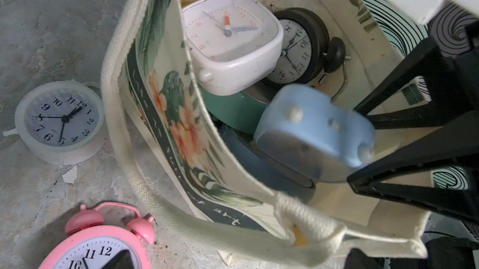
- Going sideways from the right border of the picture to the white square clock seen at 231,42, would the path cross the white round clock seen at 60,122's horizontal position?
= no
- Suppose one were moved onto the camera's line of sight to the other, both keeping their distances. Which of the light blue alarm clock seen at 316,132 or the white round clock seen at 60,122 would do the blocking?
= the light blue alarm clock
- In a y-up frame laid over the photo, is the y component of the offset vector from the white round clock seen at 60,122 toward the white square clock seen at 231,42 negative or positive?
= positive
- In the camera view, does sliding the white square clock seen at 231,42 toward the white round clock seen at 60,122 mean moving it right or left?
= left
